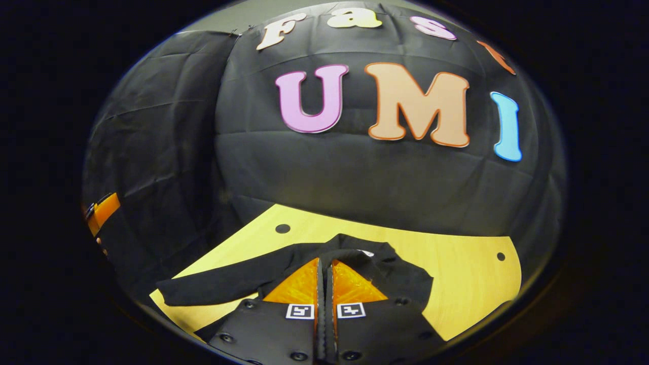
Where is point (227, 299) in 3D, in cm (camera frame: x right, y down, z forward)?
(-21.5, 26.5, 27.0)

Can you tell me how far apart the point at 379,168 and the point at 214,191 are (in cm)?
89.1

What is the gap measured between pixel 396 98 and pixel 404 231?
1.701 ft

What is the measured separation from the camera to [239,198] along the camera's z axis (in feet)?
2.95

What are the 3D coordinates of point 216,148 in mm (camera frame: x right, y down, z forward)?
(-602, -332, 794)

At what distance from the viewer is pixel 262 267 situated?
1.283 feet

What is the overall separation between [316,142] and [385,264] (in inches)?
20.27

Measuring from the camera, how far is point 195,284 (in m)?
0.27

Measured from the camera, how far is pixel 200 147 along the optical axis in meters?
0.68

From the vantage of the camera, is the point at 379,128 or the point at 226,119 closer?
the point at 379,128

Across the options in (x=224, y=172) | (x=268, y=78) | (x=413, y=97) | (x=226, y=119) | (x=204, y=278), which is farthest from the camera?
(x=224, y=172)

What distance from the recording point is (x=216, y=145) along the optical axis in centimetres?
78.8

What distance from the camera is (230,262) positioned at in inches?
16.15

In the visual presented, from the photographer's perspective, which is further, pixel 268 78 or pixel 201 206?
pixel 201 206

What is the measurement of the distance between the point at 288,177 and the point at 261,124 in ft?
0.97

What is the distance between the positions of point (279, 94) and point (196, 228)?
875 mm

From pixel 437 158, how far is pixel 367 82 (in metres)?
0.36

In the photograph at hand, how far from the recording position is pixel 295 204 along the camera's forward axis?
0.76 m

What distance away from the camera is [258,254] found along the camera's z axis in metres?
0.46

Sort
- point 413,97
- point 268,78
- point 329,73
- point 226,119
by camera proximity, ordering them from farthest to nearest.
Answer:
1. point 226,119
2. point 268,78
3. point 329,73
4. point 413,97

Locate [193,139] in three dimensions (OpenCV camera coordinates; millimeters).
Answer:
(-652, -346, 618)

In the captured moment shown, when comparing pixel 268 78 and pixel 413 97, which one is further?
pixel 268 78

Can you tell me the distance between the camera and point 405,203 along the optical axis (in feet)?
1.84
